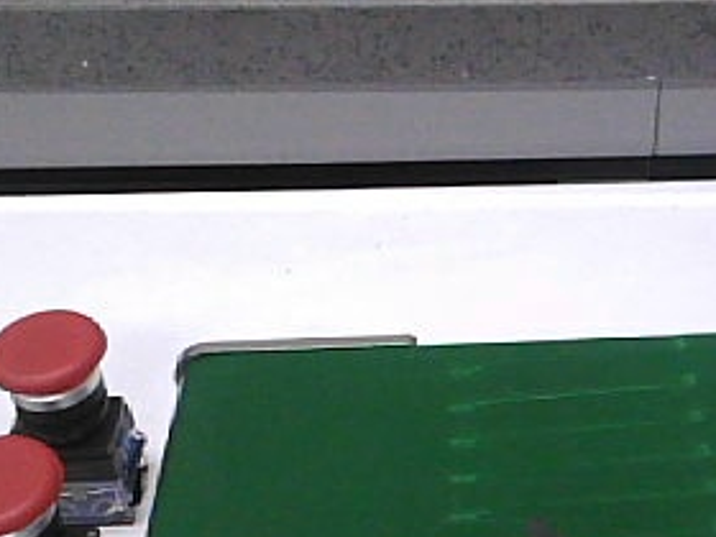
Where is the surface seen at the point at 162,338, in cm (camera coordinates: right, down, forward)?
(-8.1, 3.0, 53.8)

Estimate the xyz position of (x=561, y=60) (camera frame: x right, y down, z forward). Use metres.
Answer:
(0.090, -0.093, 0.558)

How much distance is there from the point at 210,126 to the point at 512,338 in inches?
7.18

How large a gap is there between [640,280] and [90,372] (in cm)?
23.9

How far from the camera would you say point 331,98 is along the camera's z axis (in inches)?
23.04

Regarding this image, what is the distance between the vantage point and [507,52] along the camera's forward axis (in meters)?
0.558

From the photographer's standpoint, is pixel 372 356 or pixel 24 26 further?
pixel 24 26

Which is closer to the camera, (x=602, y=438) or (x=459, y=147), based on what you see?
(x=602, y=438)

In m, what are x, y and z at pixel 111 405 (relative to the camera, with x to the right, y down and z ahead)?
(-0.086, 0.048, 0.454)

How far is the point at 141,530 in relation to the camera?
0.464 m

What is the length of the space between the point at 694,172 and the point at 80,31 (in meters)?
0.286

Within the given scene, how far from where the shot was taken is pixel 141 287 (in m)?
0.564

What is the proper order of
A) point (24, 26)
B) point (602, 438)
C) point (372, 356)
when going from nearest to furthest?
point (602, 438) → point (372, 356) → point (24, 26)

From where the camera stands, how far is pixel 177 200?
61.3 cm

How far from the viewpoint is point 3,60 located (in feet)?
1.916

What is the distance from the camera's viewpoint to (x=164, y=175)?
0.625 m

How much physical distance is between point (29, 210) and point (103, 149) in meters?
0.044

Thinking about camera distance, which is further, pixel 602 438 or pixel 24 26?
pixel 24 26

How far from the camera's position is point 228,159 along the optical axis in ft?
2.024

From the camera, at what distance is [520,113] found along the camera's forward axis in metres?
0.583

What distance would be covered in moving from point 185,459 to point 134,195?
251 mm

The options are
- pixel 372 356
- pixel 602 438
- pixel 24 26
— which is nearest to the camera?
pixel 602 438

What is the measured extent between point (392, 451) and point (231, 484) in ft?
0.161
